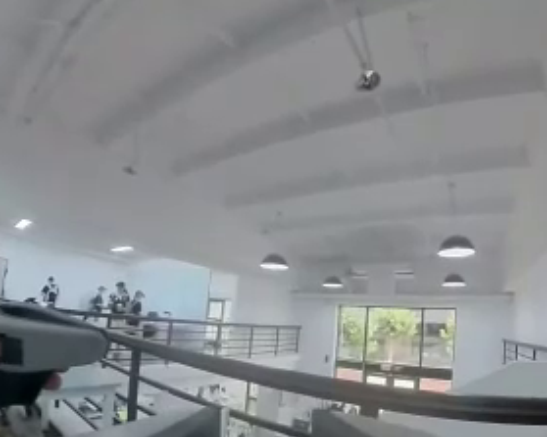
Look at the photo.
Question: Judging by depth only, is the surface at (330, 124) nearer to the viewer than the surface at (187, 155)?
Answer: yes

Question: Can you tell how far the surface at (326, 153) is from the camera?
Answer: 4.84 meters

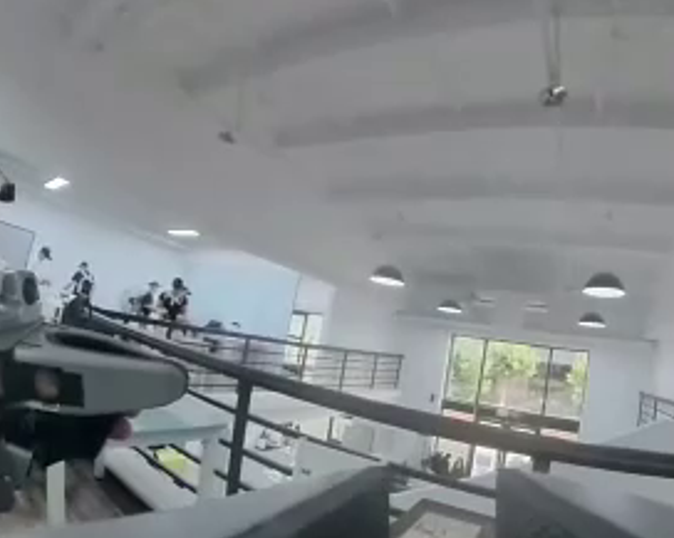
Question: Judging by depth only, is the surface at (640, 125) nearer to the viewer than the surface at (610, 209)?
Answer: yes

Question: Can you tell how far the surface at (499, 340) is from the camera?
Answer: 6.66 meters

